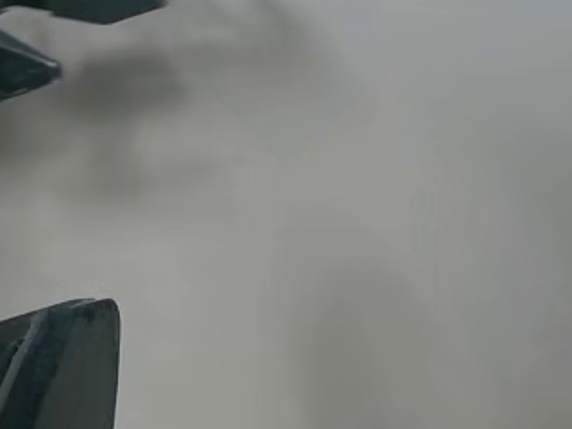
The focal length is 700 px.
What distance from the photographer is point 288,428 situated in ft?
0.444

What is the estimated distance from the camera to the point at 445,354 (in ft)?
0.450

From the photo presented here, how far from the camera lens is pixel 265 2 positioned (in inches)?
10.97

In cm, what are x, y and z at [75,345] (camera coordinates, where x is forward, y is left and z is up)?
(7.8, 2.4, -1.5)

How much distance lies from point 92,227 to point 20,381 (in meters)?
0.141

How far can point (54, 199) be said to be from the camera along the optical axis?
0.220 meters

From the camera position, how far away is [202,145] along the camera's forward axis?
8.64 inches

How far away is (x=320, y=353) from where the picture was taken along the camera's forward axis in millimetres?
147

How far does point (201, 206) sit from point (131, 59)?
0.334 ft

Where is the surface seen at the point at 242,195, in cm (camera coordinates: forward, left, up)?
(19.6, 1.2, 0.5)

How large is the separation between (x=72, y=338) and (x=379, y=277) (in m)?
0.093

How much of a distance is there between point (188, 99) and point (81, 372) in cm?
17.3

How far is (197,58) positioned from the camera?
261 millimetres

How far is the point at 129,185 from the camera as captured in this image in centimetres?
21.5

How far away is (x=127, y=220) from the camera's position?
0.202m

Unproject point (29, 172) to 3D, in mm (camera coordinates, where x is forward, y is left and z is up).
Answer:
(235, 86, 14)
